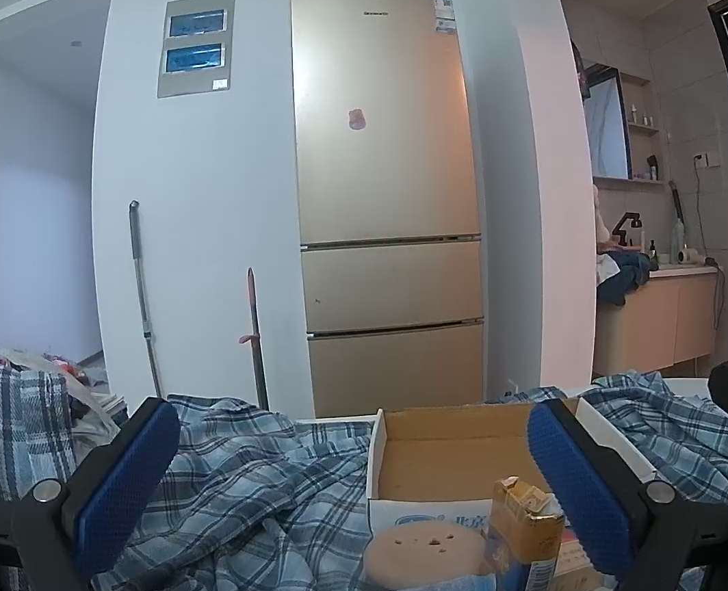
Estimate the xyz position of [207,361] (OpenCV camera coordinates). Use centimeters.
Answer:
(-63.6, 27.4, 162.3)

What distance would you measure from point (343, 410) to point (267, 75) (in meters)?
1.322

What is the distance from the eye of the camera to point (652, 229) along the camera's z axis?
5.848 feet

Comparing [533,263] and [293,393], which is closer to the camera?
[533,263]

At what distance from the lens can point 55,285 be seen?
8.795 ft

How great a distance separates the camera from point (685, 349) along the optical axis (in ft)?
4.684

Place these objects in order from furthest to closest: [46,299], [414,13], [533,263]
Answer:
[46,299] > [533,263] > [414,13]

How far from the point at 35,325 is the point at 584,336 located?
11.168 ft

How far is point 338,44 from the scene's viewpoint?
1.067 m

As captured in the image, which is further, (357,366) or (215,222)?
(215,222)

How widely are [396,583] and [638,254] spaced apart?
1.538 m

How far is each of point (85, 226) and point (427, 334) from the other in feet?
10.920

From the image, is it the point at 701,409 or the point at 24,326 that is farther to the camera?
the point at 24,326

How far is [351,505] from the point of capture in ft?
1.109

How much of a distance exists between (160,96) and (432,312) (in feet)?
4.586

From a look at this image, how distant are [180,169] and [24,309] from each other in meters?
1.988

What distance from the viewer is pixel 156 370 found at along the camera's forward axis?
1601mm

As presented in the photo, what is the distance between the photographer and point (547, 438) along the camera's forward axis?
0.098 meters

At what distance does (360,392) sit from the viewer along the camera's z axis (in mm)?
1189

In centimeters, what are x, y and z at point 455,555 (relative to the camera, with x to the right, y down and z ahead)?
(5.8, 16.4, 22.4)

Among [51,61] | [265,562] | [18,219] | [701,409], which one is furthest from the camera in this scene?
[18,219]

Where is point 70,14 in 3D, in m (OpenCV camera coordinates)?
(-1.663, -1.583, 1.538)

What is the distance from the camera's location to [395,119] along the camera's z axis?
111.5 cm
